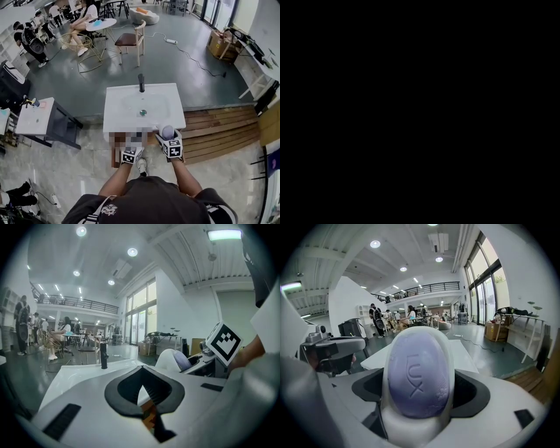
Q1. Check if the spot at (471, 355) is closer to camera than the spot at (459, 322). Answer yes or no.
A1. yes

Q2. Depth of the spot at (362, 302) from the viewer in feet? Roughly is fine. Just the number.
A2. 9

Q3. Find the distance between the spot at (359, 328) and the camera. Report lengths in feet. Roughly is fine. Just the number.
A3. 7

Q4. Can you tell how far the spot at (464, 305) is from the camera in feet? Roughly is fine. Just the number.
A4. 13

